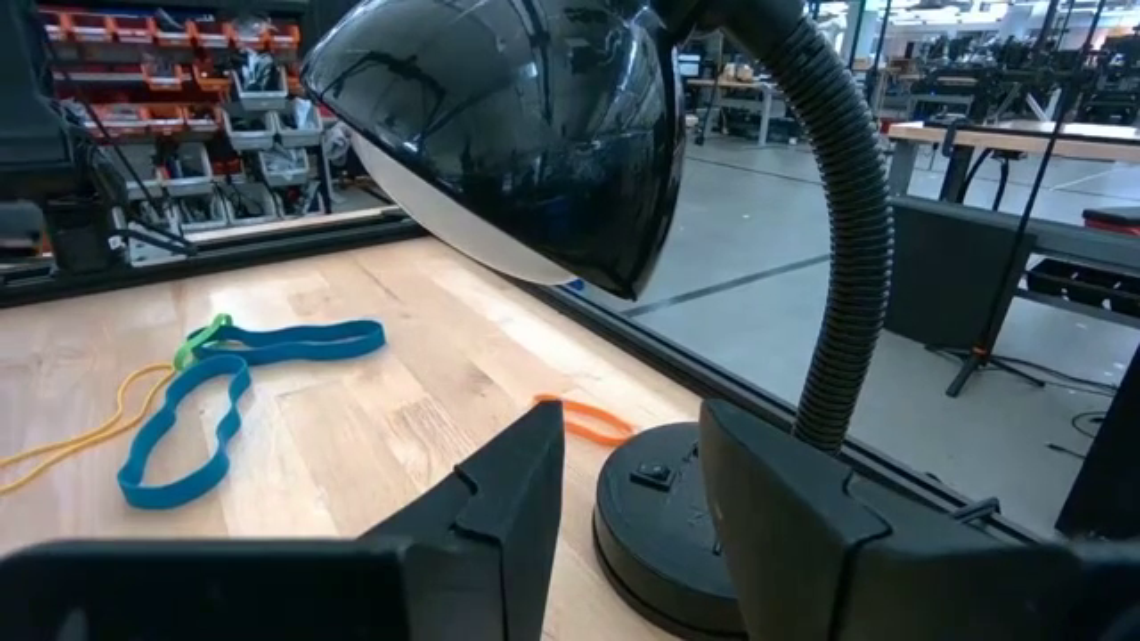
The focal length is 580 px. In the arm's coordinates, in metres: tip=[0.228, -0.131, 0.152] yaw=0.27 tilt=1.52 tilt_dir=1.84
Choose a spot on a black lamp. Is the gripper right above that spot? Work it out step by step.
Black lamp: at (517, 132)
Spot straight below the gripper: below the image
Offset right in the image ~ -0.027 m
Offset up in the image ~ 0.078 m
Image right, in the arm's axes = (cos(yaw), sin(yaw)) = (cos(0.27), sin(0.27)) = (0.964, 0.267)
Image up, in the arm's axes = (-sin(yaw), cos(yaw)) = (-0.267, 0.964)
Move = offset right * image right + offset up * image up = -0.027 * (0.964, 0.267) + 0.078 * (-0.267, 0.964) = (-0.047, 0.068) m
Target = tip + move = (0.228, -0.131) + (-0.047, 0.068) = (0.181, -0.063) m
Distance to move = sqrt((-0.047)**2 + 0.068**2) = 0.083 m
Lined up (within 0.02 m)? 0.083 >= 0.02, so no
